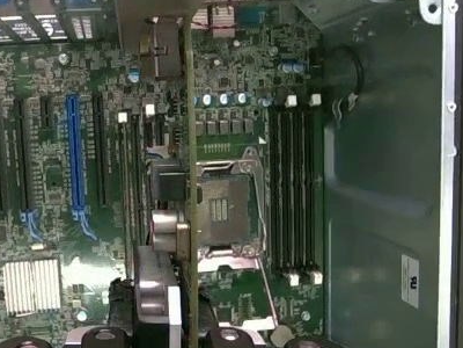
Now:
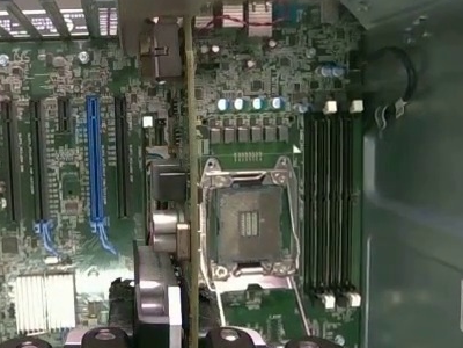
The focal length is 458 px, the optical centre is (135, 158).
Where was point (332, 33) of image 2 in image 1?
[293, 32]
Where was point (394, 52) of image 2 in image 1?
[344, 50]
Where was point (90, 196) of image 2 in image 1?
[72, 187]
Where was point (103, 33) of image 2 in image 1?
[80, 36]
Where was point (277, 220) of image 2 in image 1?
[245, 206]
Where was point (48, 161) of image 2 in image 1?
[32, 156]
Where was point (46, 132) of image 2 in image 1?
[30, 129]
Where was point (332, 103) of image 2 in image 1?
[293, 97]
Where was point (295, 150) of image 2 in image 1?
[261, 141]
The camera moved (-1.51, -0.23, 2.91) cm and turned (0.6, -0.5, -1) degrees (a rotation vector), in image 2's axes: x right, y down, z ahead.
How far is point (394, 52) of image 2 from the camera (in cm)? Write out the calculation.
Match in image 1: (344, 50)
Lens distortion: small
Without the rotation = (344, 50) rotated by (-0.6, 0.5, 1) degrees = (350, 58)
Disparity in x = 350 - 394 = -44 px
Pixels from centre = 350 - 135 = 215 px
Depth = (focal length × move right - pixels from centre × move ahead) / disparity = (458 × (-1.51) - 215 × 2.91) / (-44) = (-691.58 - 625.65) / (-44) = -1317.23 / (-44) = 29.9 cm
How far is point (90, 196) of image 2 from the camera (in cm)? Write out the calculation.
Match in image 1: (72, 187)
Lens distortion: small
Without the rotation = (72, 187) rotated by (-0.6, 0.5, 1) degrees = (75, 191)
Disparity in x = 75 - 90 = -15 px
Pixels from centre = 75 - 135 = -60 px
Depth = (focal length × move right - pixels from centre × move ahead) / disparity = (458 × (-1.51) - (-60) × 2.91) / (-15) = (-691.58 - (-174.6)) / (-15) = -516.98 / (-15) = 34.5 cm
